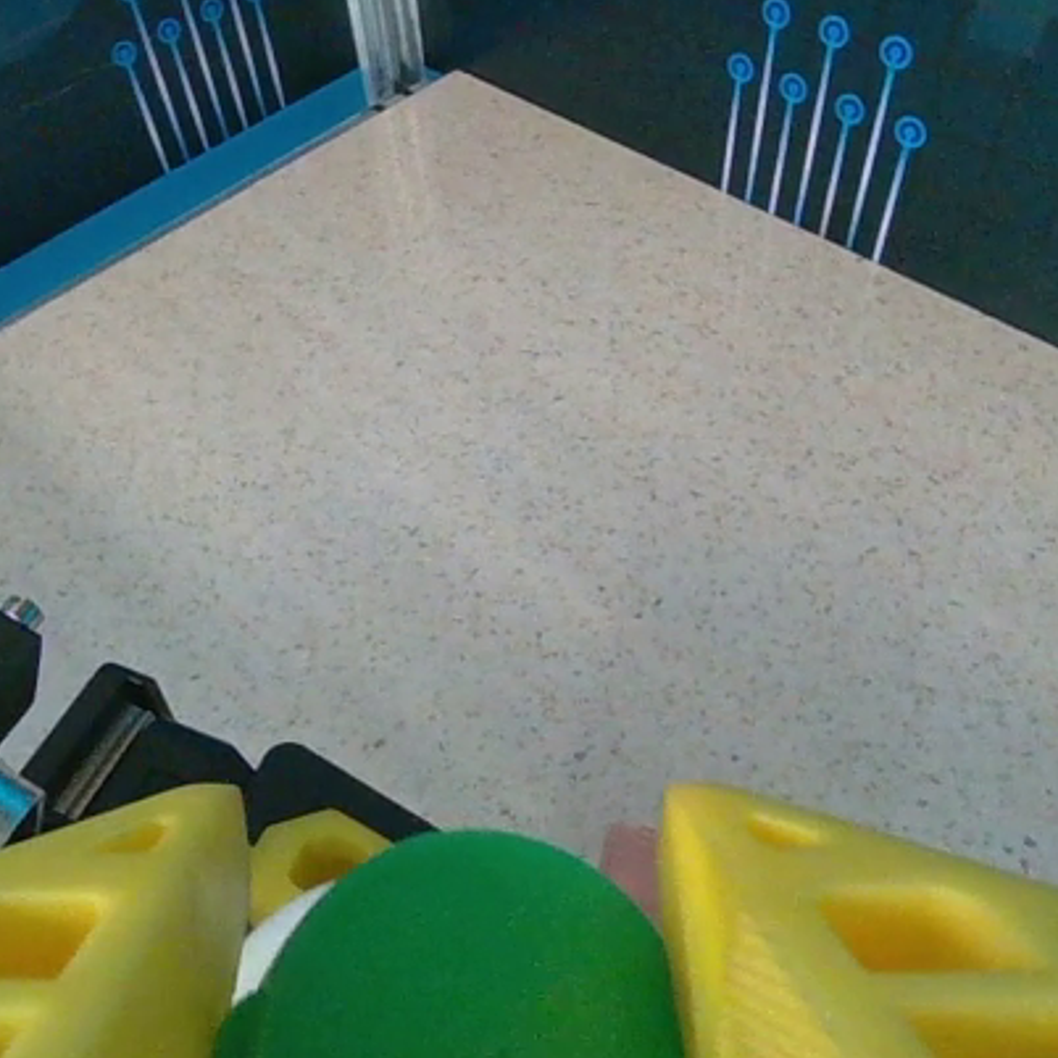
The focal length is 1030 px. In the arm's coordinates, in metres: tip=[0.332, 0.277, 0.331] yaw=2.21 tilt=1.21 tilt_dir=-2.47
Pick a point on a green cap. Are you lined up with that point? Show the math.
Green cap: pixel (446, 956)
Spot straight below the gripper: (450, 835)
Gap right in the image ≈ 0.000 m
Gap up in the image ≈ -0.013 m
Image right, in the arm's axes = (cos(yaw), sin(yaw)) = (cos(2.21), sin(2.21)) = (-0.597, 0.803)
Image up, in the arm's axes = (-sin(yaw), cos(yaw)) = (-0.803, -0.597)
Move = gap right · image right + gap up · image up = 0.000 · (-0.597, 0.803) + (-0.013) · (-0.803, -0.597) = (0.010, 0.008) m
Goal = tip + move = (0.332, 0.277) + (0.010, 0.008) = (0.342, 0.285) m
Length of the move = √(0.010² + 0.008²) = 0.013 m
Lined up (within 0.02 m)? 0.013 < 0.02, so yes
